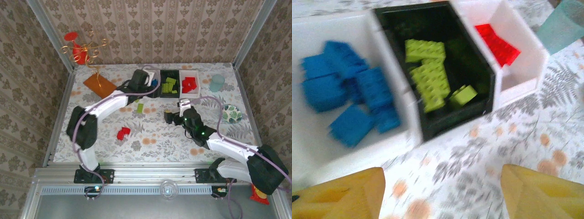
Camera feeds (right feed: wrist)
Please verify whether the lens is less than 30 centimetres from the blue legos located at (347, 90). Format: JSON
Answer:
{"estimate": true}
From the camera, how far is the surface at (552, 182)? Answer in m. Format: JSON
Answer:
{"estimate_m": 0.070}
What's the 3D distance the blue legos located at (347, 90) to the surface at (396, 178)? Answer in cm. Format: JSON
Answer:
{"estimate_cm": 13.3}
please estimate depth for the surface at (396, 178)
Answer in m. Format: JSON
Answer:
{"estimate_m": 0.233}
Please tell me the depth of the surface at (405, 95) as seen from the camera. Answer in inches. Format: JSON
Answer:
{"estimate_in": 7.6}
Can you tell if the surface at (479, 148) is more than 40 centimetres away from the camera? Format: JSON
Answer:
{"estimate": false}
